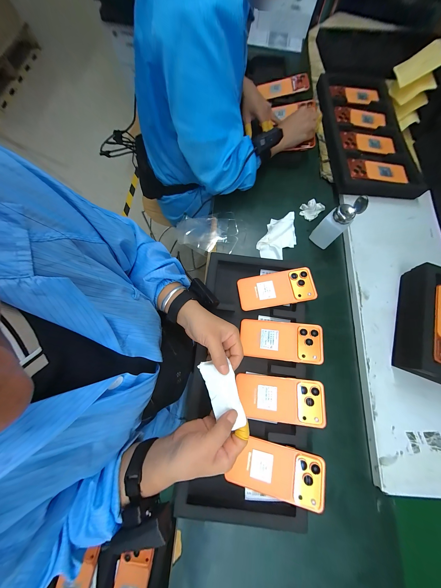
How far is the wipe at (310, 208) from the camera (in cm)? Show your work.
Edge pixels: (304, 219), (321, 203)
Real size across the view: about 6.2 cm
Size in pixels = sqrt((321 - 304)^2 + (219 - 203)^2) = 23 px
Focal length: about 190 px
Depth = focal length * real size / size in pixels = 190 * 6.2 / 23 = 51.2 cm
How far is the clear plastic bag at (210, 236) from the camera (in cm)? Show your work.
Edge pixels: (176, 235), (238, 233)
Real size across the view: about 16.2 cm
Size in pixels = sqrt((238 - 176)^2 + (235 - 233)^2) = 62 px
Depth = focal length * real size / size in pixels = 190 * 16.2 / 62 = 49.6 cm
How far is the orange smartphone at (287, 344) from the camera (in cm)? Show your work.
Edge pixels: (240, 337), (323, 345)
Real size across the view: about 16.9 cm
Size in pixels = sqrt((323 - 240)^2 + (345 - 337)^2) = 83 px
Depth = focal length * real size / size in pixels = 190 * 16.9 / 83 = 38.7 cm
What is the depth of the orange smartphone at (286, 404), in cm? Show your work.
Edge pixels: (239, 395), (325, 405)
Real size across the view: about 16.2 cm
Size in pixels = sqrt((325 - 239)^2 + (405 - 395)^2) = 87 px
Depth = focal length * real size / size in pixels = 190 * 16.2 / 87 = 35.4 cm
